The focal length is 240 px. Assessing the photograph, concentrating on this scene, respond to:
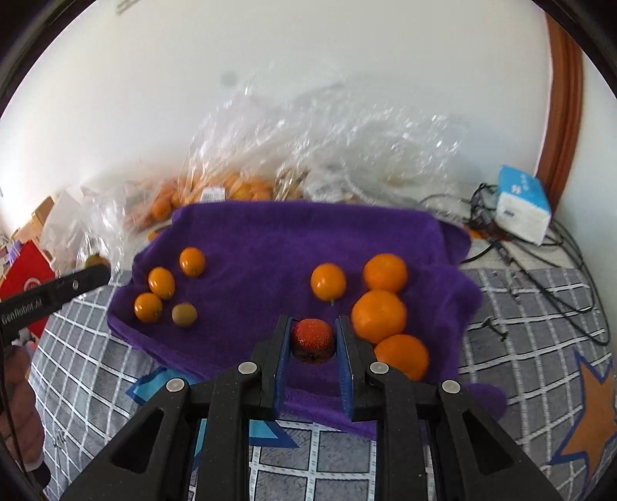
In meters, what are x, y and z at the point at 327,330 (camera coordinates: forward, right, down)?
(0.109, 0.007, 0.032)

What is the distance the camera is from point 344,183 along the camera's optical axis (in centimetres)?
28.6

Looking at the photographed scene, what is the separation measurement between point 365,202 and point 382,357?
19.2 centimetres

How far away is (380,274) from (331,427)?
13.0cm

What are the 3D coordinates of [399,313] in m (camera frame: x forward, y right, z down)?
(0.162, 0.063, 0.037)

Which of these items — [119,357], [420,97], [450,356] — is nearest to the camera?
[450,356]

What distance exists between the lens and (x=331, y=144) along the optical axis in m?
0.304

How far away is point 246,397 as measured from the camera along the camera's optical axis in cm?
6.6

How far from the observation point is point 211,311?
0.218 m

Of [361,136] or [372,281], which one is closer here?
[372,281]

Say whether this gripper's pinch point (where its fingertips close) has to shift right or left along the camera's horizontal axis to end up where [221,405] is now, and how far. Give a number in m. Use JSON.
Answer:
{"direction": "left", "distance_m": 0.028}

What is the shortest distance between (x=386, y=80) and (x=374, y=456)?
0.445 meters

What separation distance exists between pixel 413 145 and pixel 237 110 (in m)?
0.248

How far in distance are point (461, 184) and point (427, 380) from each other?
36.0 centimetres

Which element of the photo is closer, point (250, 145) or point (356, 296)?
point (356, 296)

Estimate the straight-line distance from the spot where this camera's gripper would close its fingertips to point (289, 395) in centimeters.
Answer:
4.9

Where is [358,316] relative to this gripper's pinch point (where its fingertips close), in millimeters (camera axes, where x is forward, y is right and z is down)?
(45, 33, 4)

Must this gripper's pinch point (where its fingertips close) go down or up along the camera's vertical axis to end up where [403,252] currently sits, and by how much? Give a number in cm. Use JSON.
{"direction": "up", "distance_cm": 4.7}

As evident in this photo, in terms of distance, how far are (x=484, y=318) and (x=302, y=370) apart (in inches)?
6.75

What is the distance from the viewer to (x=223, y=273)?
0.822ft

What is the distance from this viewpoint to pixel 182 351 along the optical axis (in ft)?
0.614

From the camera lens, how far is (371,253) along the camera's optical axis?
9.72 inches

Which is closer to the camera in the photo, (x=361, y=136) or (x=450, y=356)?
(x=450, y=356)

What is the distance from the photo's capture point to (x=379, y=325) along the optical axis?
0.532 feet

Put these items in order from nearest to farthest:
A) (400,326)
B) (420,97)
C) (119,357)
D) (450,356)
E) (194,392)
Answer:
(194,392) < (450,356) < (400,326) < (119,357) < (420,97)

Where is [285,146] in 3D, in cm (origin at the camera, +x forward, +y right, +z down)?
(32.8, -4.2, -17.5)

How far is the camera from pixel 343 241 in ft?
0.864
